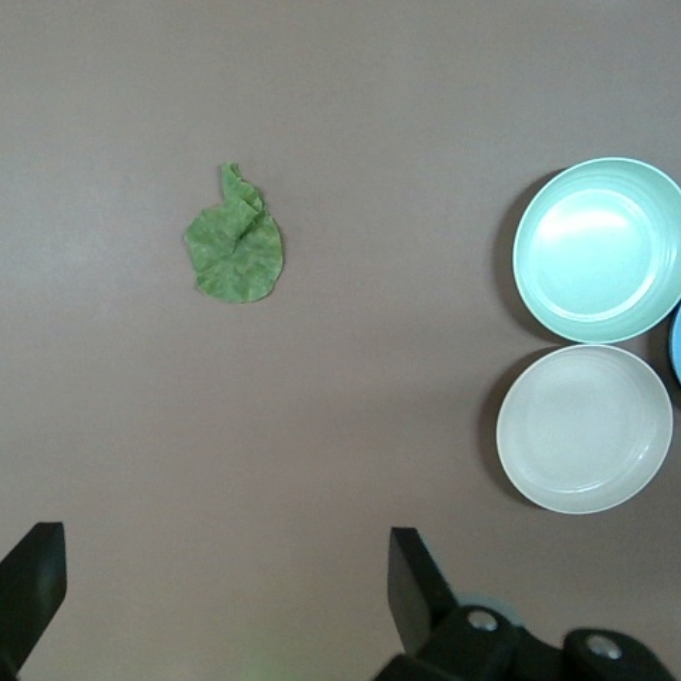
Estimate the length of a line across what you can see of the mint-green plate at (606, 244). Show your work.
Actual span ≈ 19.7 cm
Edges: (605, 158), (605, 342)
Apparent span = 342 − 158 = 184 px
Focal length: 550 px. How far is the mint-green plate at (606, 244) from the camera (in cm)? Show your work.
Depth = focal length × actual span / apparent span = 550 × 19.7 / 184 = 58.9 cm
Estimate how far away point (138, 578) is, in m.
0.665
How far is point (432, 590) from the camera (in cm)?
11.7
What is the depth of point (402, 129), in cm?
59.4
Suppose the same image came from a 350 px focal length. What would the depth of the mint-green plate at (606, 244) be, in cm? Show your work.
Depth = focal length × actual span / apparent span = 350 × 19.7 / 184 = 37.5 cm
